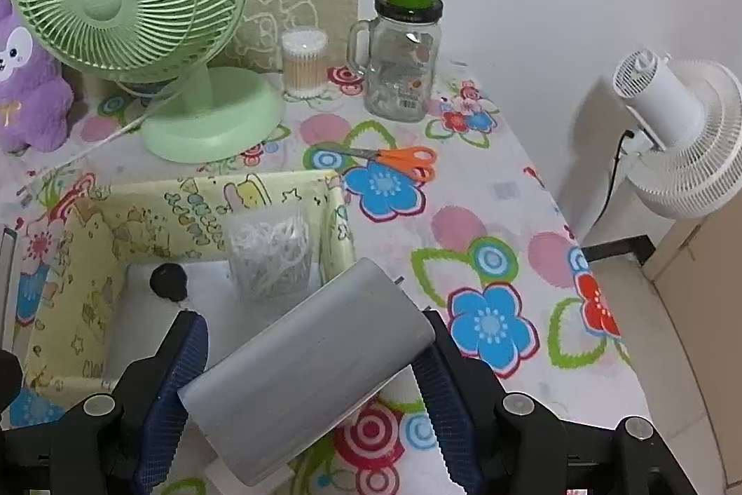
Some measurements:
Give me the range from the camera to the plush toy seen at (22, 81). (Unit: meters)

0.42

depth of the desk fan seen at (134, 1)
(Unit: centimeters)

27

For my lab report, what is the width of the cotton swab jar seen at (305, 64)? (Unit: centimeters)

5

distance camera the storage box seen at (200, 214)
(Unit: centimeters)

31

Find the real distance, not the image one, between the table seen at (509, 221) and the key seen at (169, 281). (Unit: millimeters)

316

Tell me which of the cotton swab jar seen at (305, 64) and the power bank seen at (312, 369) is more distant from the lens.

cotton swab jar

